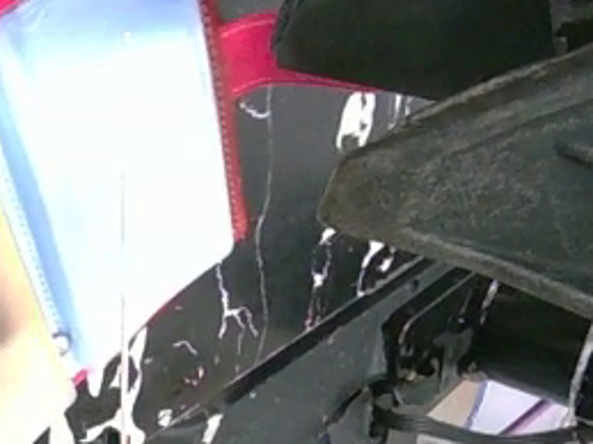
I want to know how far the spot at pixel x=106, y=152 is from the camera. 21.2 centimeters
From this vantage point, how far off is the spot at pixel x=74, y=413? 23.9 centimeters
How far is the spot at pixel x=161, y=442 from me, looking through this camera? 28.4 centimeters
Estimate how far from the lens the spot at pixel x=388, y=300 is. 40.6 centimeters
Let me know the depth of the spot at pixel x=193, y=207. 24.7 centimeters
Is the spot at pixel x=252, y=312 in excess of 15 centimeters from the lens? Yes
